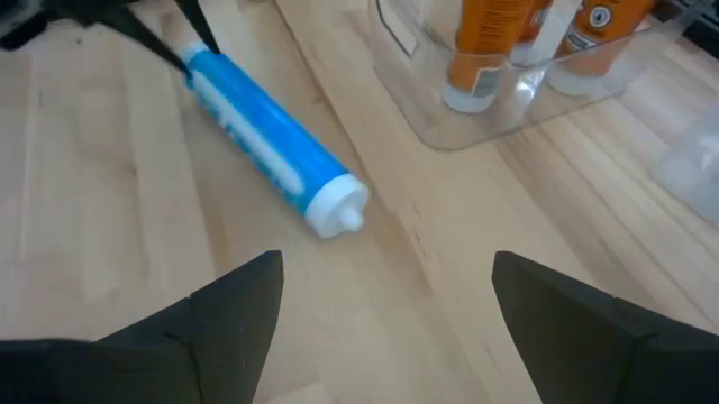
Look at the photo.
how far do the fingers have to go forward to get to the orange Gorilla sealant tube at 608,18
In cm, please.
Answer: Close to 22.1cm.
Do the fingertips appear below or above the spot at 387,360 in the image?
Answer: The fingertips appear above the spot at 387,360 in the image.
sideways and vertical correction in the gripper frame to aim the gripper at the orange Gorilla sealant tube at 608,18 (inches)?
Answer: Aligning the claw with the orange Gorilla sealant tube at 608,18 in gripper coordinates takes 7.4in to the right and 3.7in up.
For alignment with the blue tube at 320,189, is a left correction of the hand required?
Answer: Yes
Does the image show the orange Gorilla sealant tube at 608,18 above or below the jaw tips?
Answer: The orange Gorilla sealant tube at 608,18 appears above the jaw tips in the image.
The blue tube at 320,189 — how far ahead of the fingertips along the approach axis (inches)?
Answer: About 5.2in along the axis.
